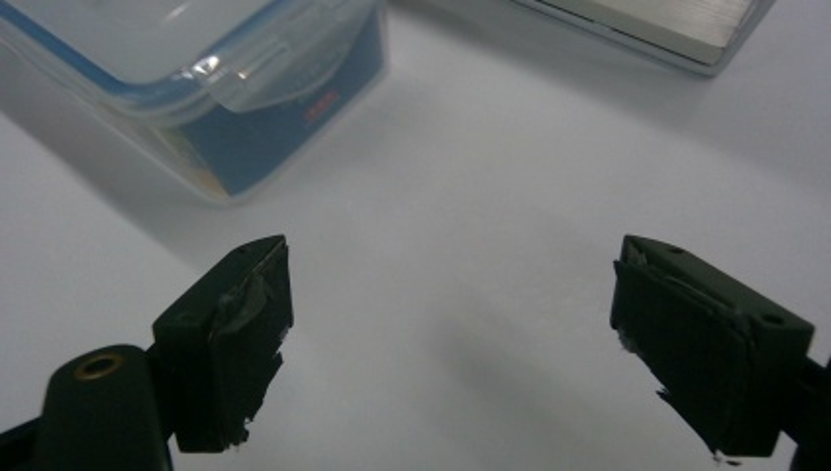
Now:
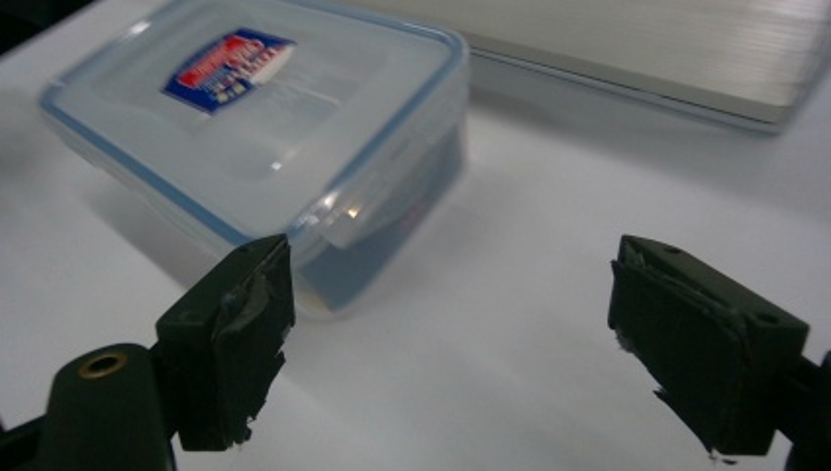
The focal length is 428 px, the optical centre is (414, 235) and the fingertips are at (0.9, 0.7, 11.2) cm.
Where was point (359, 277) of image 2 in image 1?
[263, 167]
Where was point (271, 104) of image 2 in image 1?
out of view
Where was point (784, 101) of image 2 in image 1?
[724, 43]
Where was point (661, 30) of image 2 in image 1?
out of view
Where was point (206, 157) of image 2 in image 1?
[85, 6]
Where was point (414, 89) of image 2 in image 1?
out of view
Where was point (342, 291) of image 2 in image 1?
[239, 174]
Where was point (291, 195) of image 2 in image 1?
[176, 47]
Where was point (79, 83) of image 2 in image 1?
out of view
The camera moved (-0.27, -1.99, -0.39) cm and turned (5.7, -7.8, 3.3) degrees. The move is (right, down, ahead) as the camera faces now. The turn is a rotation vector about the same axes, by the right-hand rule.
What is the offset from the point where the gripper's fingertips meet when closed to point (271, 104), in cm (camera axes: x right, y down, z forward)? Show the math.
Same point in image 1: out of view, so can't triangulate
Depth ≈ 16.6 cm
Right of the camera = (x - centre x) · depth / focal length = (271 - 414) · 16.6 / 428 = -5.5 cm
Down from the camera = (y - centre y) · depth / focal length = (104 - 235) · 16.6 / 428 = -5.1 cm
From the fingertips = (right, down, depth) - fingertips = (-5.5, -5.1, 16.6) - (0.9, 0.7, 11.2) = (-6.4, -5.8, 5.4) cm
If I closed now, would that point be between the fingertips? no
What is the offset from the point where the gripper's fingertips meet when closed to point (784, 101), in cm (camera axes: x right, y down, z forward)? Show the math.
Same point in image 1: (724, 43)
Lens distortion: small
With the camera's turn undone = (724, 43) rotated by (-5.7, 7.8, -3.3) degrees = (794, 53)
Shift in y = 53 - 101 = -48 px
Pixels from centre = 53 - 235 = -182 px
Depth = (focal length · move down - pixels from centre · move ahead) / shift = (428 · (-1.99) - (-182) · (-0.39)) / (-48) = (-851.72 - 70.98) / (-48) = -922.7 / (-48) = 19.2 cm
Right of the camera ≈ 16.8 cm
Down from the camera ≈ -6.1 cm
From the fingertips = (right, down, depth) - fingertips = (16.8, -6.1, 19.2) - (0.9, 0.7, 11.2) = (15.9, -6.8, 8.0) cm
If I closed now, would that point be between the fingertips? no
